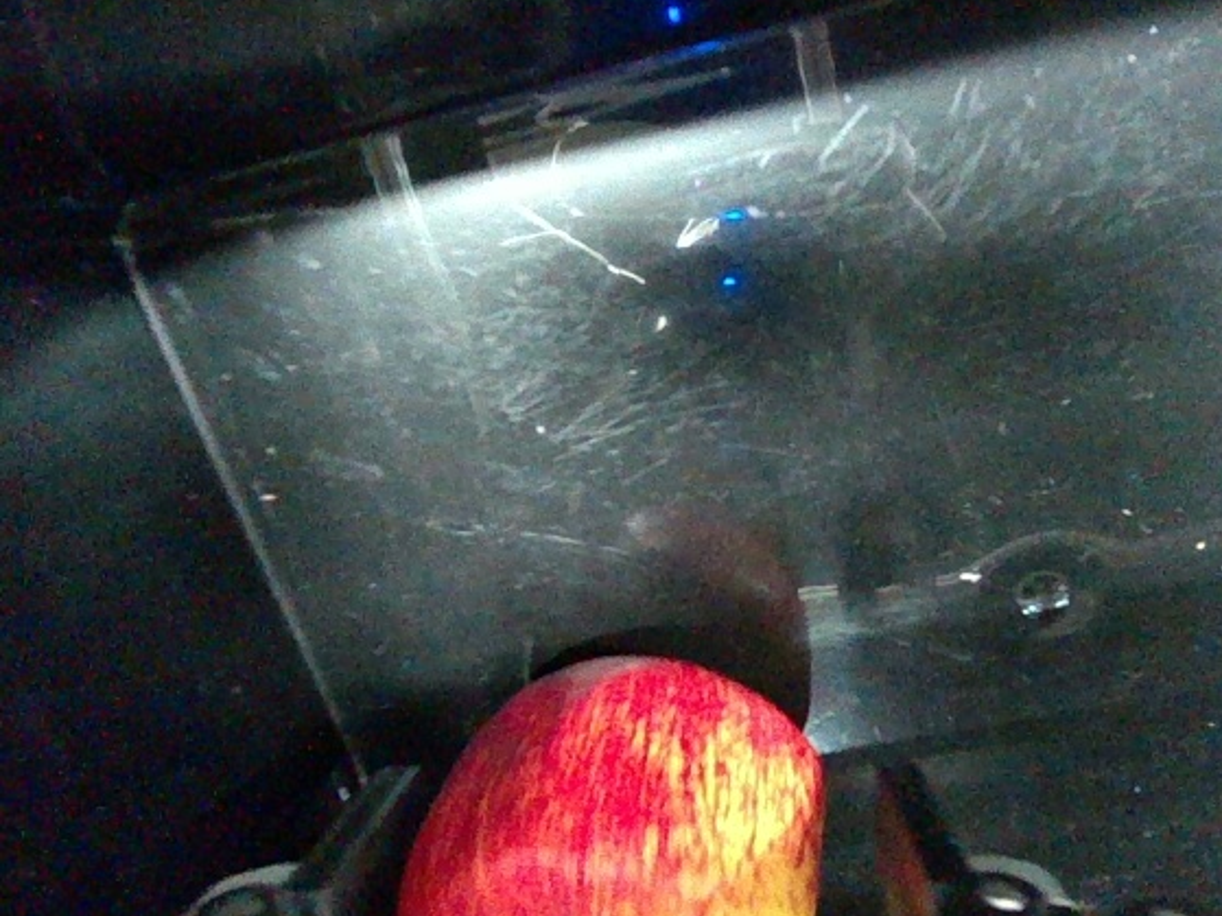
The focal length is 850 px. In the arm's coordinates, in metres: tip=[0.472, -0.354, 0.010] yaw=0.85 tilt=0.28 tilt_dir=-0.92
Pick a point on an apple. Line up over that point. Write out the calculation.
Apple: at (624, 844)
Where the gripper would land: (661, 739)
Gap right in the image ≈ 0.001 m
Gap up in the image ≈ 0.022 m (measured in the arm's xy plane; from this camera angle, the point appears below the landing spot)
Image right, in the arm's axes = (cos(yaw), sin(yaw)) = (cos(0.85), sin(0.85)) = (0.660, 0.751)
Image up, in the arm's axes = (-sin(yaw), cos(yaw)) = (-0.751, 0.660)
Move = gap right · image right + gap up · image up = 0.001 · (0.660, 0.751) + 0.022 · (-0.751, 0.660) = (-0.016, 0.015) m
New position = tip + move = (0.472, -0.354) + (-0.016, 0.015) = (0.456, -0.339) m
Length of the move = √((-0.016)² + 0.015²) = 0.022 m
Lined up to begin with (within 0.02 m)? 0.022 ≥ 0.02, so no
